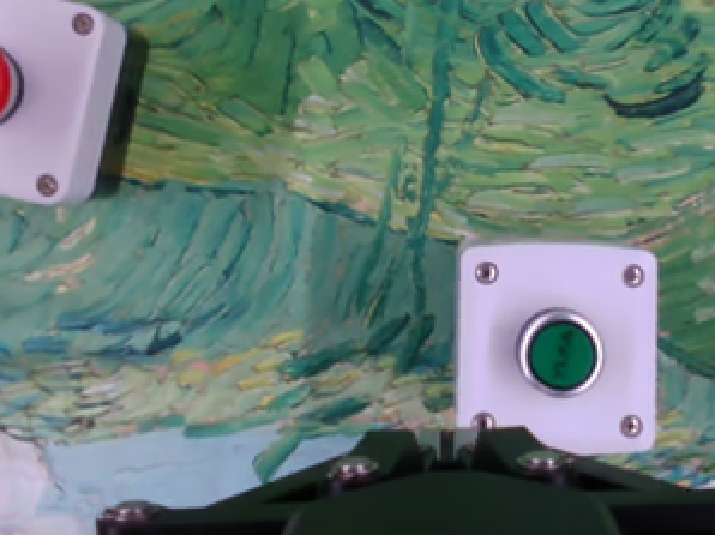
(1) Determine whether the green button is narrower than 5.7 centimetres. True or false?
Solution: True
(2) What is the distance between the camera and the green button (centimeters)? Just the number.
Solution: 37.1
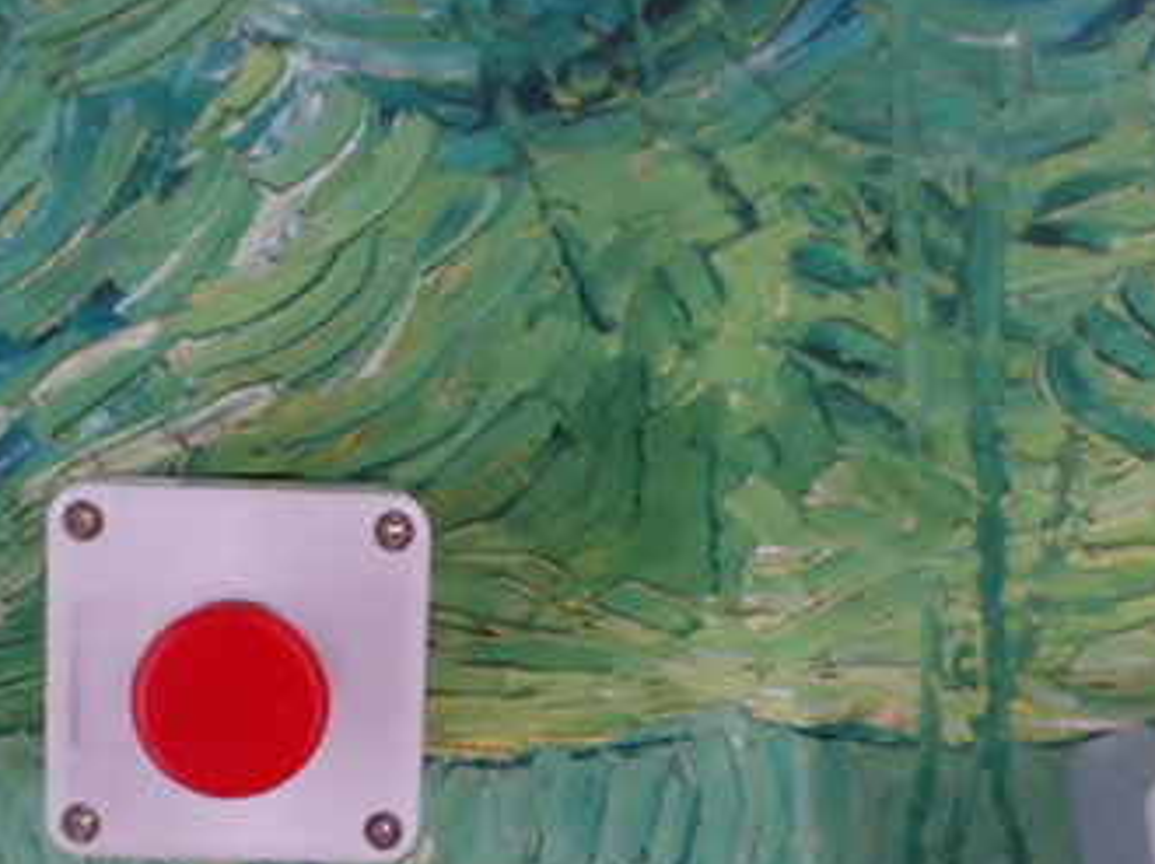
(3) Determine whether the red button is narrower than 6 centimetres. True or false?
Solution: True
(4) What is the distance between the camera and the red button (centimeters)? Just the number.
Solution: 27.7
